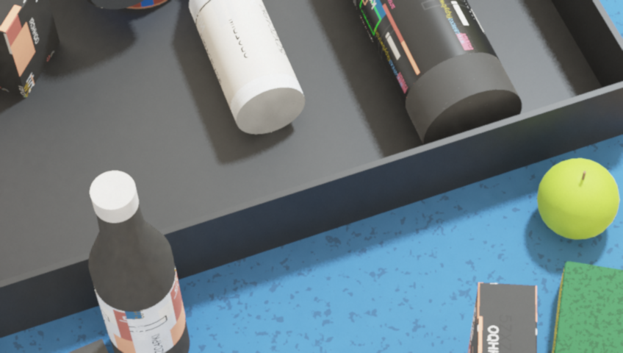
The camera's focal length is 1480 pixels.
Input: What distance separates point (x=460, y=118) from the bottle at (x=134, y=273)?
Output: 1 foot
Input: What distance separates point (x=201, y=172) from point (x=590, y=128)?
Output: 1 foot
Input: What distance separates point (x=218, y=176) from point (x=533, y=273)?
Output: 1 foot
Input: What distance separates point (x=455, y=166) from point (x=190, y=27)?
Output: 1 foot
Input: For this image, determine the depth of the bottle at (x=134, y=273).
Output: 3 feet
